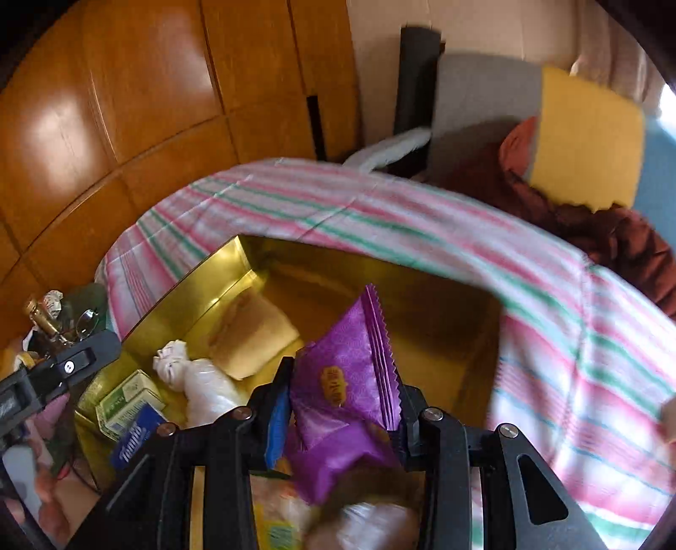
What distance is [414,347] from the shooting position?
0.656 ft

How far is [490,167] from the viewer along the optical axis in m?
0.51

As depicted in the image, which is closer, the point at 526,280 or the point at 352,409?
the point at 352,409

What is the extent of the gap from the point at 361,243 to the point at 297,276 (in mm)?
88

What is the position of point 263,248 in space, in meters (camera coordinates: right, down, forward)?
(-0.080, -0.051, 0.273)

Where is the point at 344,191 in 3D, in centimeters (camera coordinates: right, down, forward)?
(1.5, -17.3, 40.8)

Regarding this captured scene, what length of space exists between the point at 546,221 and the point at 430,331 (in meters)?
0.46

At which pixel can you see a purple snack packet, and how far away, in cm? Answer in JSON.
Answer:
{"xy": [346, 376], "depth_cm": 8.6}

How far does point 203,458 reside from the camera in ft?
0.20

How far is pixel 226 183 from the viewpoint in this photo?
1.812ft

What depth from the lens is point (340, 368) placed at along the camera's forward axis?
88mm

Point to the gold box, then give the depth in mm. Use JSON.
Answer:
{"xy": [198, 292], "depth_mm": 245}

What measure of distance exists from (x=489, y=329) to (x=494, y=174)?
525mm

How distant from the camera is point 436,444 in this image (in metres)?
0.06

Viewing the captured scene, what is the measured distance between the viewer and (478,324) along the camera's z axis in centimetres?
18.2

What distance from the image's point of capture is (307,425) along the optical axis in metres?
0.09

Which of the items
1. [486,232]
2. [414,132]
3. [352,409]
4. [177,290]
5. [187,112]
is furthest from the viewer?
[414,132]

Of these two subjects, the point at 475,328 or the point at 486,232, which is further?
the point at 486,232

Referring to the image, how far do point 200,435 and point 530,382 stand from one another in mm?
218
